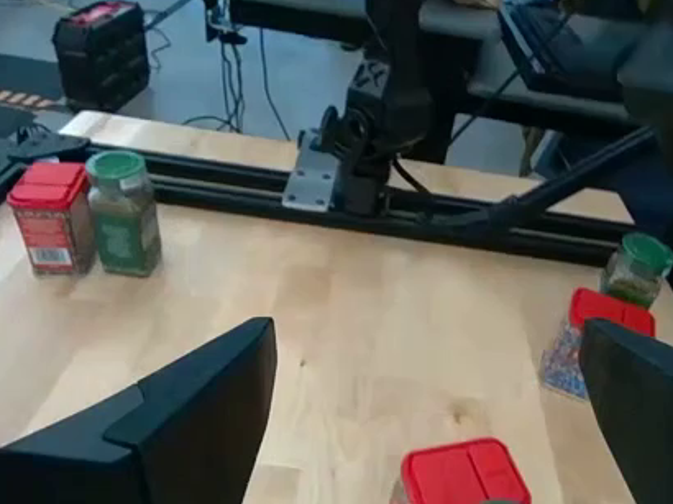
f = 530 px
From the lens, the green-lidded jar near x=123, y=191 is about 43 centimeters away.
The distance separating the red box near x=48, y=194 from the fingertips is 43 centimeters.
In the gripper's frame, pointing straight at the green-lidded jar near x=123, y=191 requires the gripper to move down.
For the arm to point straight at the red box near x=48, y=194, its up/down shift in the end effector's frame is 4 centimeters down.
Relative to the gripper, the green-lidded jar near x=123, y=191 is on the left.
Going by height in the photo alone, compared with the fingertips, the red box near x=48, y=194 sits higher.
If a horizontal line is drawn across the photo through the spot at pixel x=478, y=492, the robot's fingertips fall above it.
